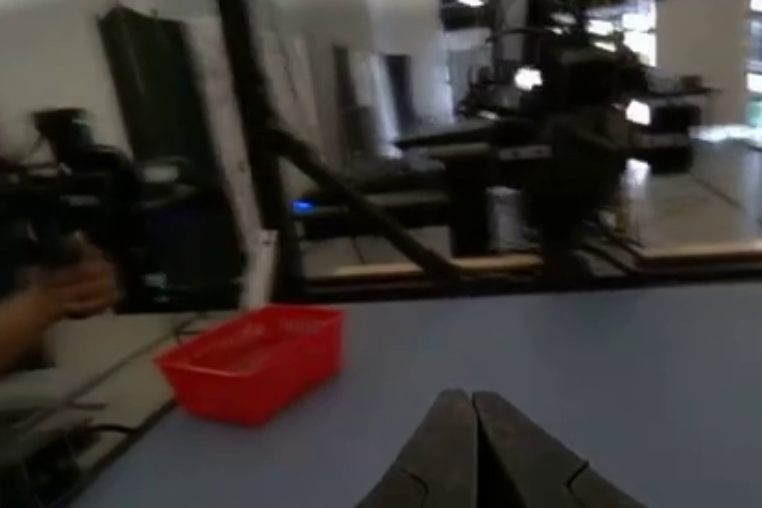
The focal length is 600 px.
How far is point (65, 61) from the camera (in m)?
3.067
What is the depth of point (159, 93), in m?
2.964
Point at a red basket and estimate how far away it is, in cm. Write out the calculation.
Location: (290, 353)
Endpoints: (181, 404), (341, 324)
Apparent span = √((341 - 181)² + (404 - 324)²) = 179 px
True span ≈ 16.0 cm
Distance = focal length · true span / apparent span = 600 · 16.0 / 179 = 53.6 cm
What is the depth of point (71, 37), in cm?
307.4
